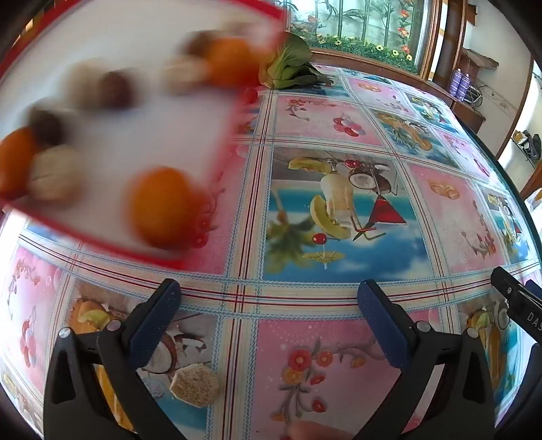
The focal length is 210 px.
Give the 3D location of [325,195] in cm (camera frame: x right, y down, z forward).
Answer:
(4.2, -2.0, 15.1)

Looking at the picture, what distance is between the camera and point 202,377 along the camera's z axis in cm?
7.5

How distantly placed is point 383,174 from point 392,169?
0.058 ft

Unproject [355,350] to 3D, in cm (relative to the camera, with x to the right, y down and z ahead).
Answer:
(4.6, 6.8, 8.9)

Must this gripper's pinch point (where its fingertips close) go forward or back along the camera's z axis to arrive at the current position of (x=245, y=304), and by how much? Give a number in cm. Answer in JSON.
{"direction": "back", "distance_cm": 2.5}

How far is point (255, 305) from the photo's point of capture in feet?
0.35

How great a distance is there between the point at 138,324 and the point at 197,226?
0.08m

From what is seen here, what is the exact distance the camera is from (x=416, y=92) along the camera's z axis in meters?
0.34

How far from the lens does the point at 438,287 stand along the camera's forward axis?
0.11 metres

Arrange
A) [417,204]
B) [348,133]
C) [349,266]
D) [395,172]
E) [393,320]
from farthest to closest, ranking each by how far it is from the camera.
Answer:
[348,133]
[395,172]
[417,204]
[349,266]
[393,320]

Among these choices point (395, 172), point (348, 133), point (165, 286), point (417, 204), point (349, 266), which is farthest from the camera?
point (348, 133)

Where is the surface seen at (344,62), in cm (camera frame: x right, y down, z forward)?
(41.3, -88.6, 83.6)

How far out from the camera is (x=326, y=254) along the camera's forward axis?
0.12 metres

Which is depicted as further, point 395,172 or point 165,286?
point 395,172

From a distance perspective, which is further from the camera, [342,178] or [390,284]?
[342,178]

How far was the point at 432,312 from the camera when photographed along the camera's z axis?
9.6 cm

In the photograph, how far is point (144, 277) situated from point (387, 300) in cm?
13.8

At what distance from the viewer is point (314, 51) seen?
0.81m

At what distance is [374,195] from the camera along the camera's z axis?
15.3cm

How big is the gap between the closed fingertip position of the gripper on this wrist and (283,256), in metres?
0.02

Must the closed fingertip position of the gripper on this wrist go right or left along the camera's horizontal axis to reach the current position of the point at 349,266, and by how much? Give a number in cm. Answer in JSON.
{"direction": "right", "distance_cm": 4.9}

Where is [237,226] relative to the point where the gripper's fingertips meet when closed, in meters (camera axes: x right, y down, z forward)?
(-0.020, -0.033, 0.005)

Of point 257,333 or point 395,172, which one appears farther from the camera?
point 395,172

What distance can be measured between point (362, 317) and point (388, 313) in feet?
0.10

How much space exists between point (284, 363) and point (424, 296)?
0.326 ft

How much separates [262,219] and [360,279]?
74 mm

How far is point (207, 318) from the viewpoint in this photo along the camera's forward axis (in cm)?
10.0
